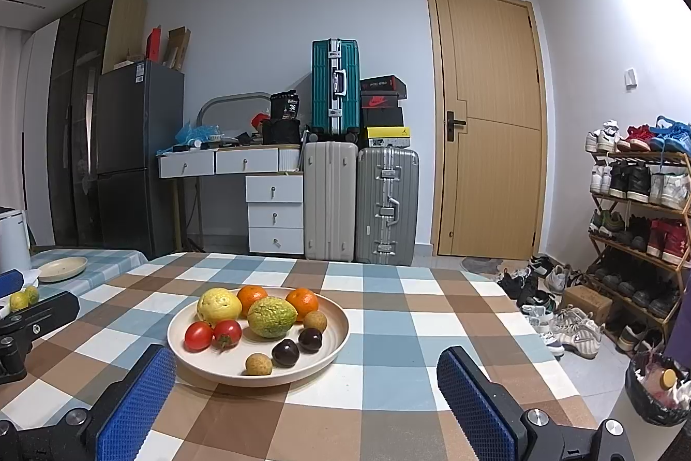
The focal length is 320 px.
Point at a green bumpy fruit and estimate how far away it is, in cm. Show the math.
Location: (272, 315)
Edge pixels: (253, 304), (288, 330)
Apparent size = sqrt((288 - 253)**2 + (330 - 304)**2) = 44 px
True size ~ 4.6 cm
Depth = focal length * true size / apparent size = 320 * 4.6 / 44 = 33.5 cm
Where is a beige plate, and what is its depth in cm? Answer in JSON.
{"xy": [63, 269], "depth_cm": 77.9}
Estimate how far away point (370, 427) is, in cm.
22.1
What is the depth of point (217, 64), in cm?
207.1
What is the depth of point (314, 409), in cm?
24.3
